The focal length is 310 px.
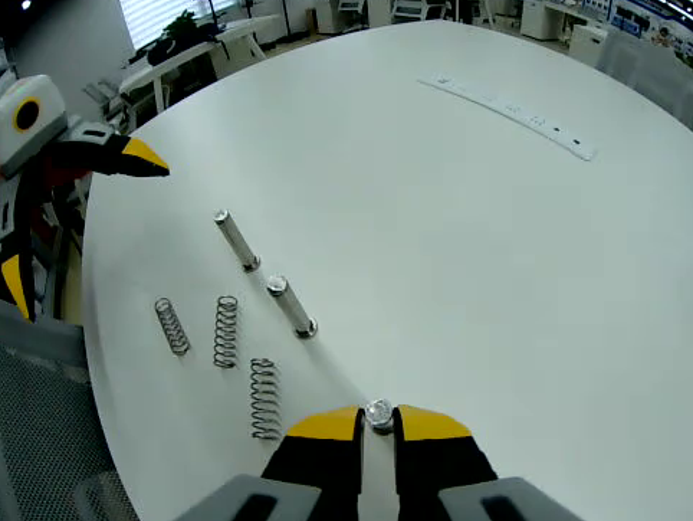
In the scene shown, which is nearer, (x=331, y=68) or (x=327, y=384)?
(x=327, y=384)

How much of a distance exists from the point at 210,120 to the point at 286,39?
4669 millimetres

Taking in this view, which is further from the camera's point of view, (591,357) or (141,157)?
(141,157)

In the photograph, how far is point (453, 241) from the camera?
0.755ft

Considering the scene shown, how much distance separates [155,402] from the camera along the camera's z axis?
0.184m

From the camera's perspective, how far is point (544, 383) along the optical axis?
6.02 inches

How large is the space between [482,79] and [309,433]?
22.18 inches

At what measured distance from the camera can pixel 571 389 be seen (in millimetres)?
145

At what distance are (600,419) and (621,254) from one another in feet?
0.518

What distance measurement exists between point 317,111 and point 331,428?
16.24 inches

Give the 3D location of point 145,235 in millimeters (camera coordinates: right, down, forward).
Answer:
(-239, -30, 301)

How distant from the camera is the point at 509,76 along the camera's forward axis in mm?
434

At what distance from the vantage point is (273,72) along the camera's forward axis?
563 millimetres

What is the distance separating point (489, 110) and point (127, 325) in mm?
507

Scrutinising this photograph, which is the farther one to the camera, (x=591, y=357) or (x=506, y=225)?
(x=506, y=225)

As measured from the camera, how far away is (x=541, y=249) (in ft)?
0.694

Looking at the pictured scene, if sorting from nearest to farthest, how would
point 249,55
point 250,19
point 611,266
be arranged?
1. point 611,266
2. point 250,19
3. point 249,55

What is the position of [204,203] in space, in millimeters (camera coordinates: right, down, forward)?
(-160, -63, 310)

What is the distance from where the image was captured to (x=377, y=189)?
278mm

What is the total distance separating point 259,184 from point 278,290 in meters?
0.192

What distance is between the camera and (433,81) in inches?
16.76

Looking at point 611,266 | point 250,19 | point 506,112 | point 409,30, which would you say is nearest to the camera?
point 611,266

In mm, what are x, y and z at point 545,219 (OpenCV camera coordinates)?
(178, -38, 229)
